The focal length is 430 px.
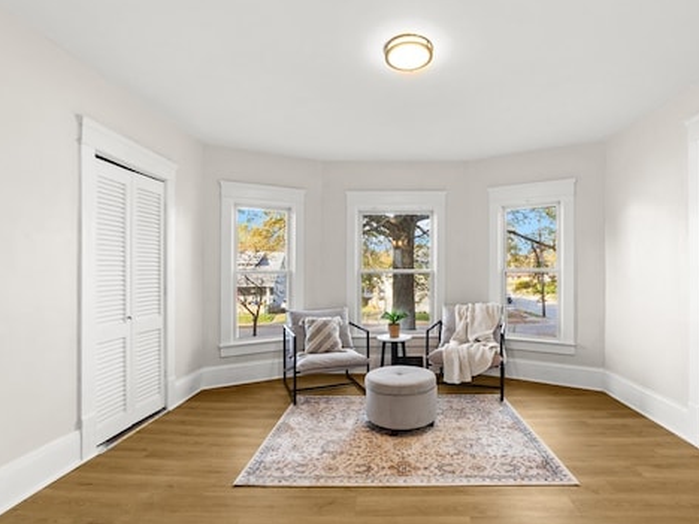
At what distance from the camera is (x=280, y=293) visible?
16.9ft

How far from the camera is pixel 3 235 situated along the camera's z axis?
8.08 ft

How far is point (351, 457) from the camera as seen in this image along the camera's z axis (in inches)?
114

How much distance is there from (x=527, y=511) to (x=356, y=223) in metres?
3.65

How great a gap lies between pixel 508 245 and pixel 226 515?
394cm

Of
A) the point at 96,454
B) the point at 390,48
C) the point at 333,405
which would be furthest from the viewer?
the point at 333,405

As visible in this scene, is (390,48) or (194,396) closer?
(390,48)

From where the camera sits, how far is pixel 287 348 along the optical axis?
4673mm

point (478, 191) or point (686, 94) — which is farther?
point (478, 191)

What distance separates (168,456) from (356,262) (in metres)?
2.88

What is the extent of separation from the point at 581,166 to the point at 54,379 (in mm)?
4836

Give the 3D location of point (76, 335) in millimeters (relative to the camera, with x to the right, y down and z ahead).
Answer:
(-1732, 470, 2983)

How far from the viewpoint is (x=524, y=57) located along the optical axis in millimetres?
2618

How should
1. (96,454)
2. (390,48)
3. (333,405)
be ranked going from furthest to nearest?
(333,405) > (96,454) > (390,48)

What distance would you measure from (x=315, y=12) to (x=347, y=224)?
10.2ft

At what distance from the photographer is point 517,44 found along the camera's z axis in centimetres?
247

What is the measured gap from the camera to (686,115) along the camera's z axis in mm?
2982

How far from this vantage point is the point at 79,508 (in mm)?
2431

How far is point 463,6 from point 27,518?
3.38 m

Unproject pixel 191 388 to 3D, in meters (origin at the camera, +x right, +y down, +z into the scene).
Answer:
(-1.53, 1.25, 4.48)

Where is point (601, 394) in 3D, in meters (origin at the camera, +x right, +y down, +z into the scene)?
(2.51, 1.32, 4.09)

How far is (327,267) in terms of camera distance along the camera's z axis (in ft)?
17.3

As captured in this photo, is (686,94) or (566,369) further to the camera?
(566,369)
